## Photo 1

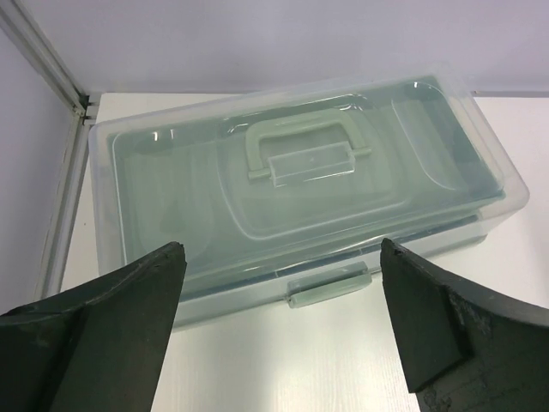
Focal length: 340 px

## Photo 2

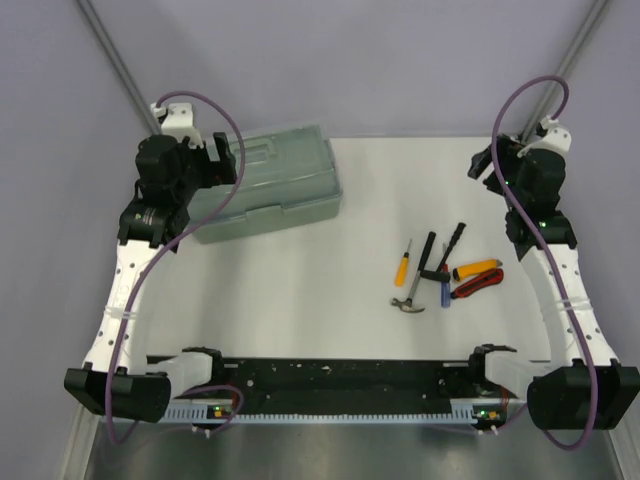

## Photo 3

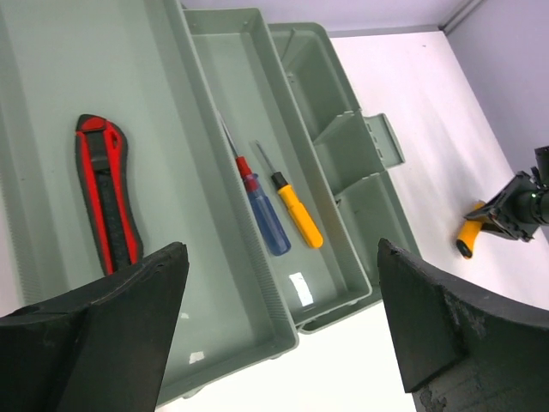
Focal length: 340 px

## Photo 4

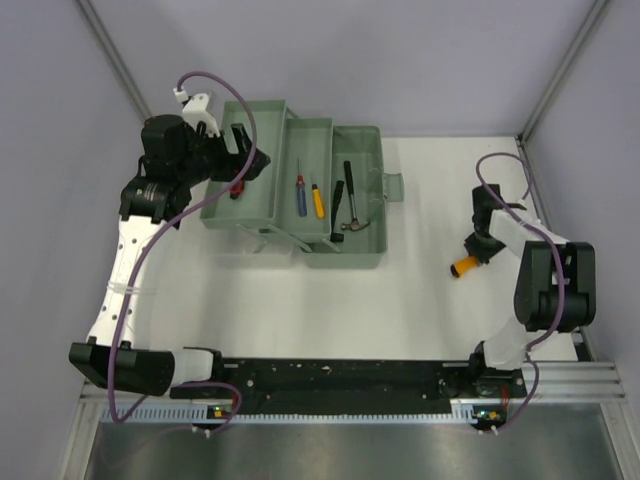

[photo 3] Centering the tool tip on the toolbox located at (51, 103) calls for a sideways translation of 20 cm to the left.
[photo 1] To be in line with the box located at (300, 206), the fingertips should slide 2 cm to the right.
